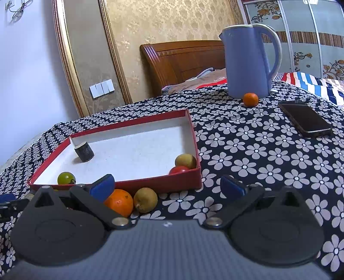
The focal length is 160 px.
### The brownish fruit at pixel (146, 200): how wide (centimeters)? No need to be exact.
About 3 cm across.

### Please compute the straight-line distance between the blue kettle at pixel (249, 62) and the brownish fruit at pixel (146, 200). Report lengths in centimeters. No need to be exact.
Roughly 45 cm in a straight line.

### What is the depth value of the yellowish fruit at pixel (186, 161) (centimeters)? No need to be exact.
Looks like 21 cm.

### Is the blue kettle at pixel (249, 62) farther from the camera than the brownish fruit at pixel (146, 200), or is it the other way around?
Farther: the blue kettle

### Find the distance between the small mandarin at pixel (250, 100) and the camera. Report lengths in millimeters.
The camera is 366 mm from the small mandarin at pixel (250, 100).

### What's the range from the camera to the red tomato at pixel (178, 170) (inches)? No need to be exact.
It's about 8 in away.

